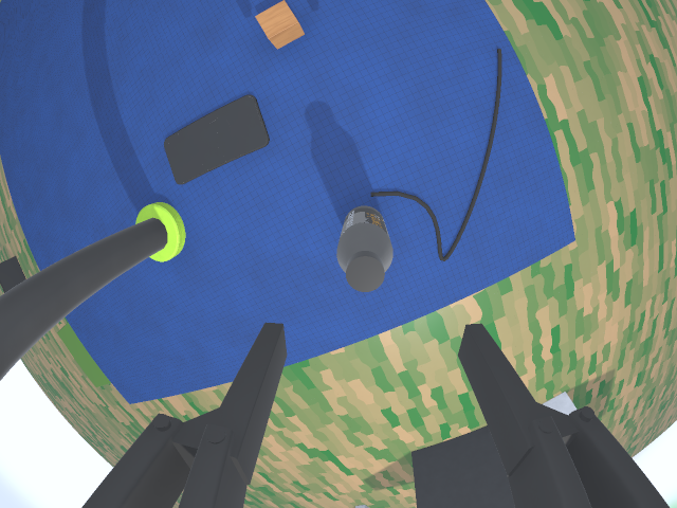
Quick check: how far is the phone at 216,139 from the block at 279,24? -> 0.165 meters
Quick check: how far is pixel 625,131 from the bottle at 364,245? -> 1.535 meters
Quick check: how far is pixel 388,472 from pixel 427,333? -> 1.238 meters
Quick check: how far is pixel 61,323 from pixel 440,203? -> 2.577 meters
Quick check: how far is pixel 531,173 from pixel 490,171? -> 0.066 meters
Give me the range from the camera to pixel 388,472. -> 1.608 meters
